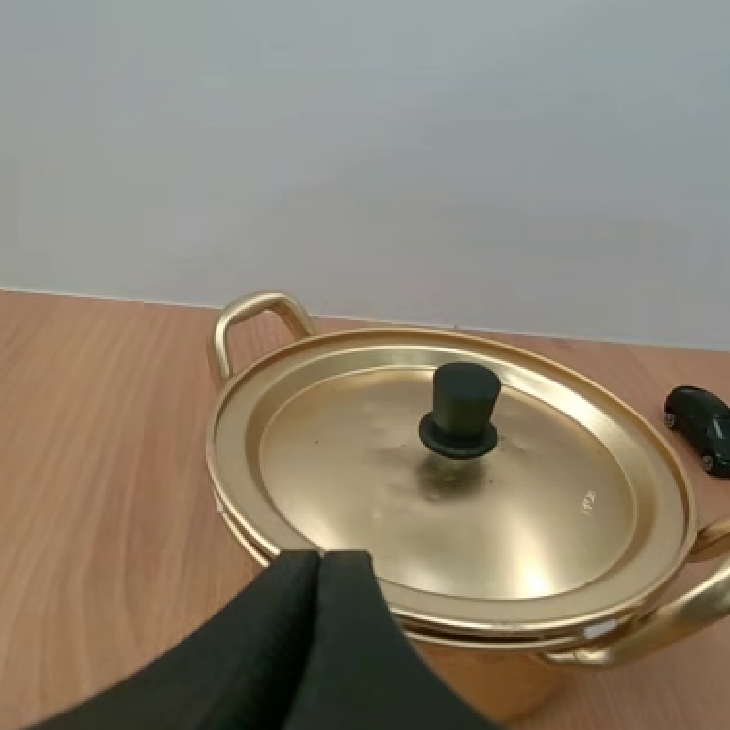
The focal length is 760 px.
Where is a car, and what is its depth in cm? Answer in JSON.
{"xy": [696, 412], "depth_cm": 42.6}
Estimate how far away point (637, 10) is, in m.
0.415
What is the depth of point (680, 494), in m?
0.260
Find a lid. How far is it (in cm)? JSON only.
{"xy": [519, 509], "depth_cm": 23.7}
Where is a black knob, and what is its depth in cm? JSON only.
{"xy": [459, 431], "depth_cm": 24.5}
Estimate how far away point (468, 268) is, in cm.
49.2
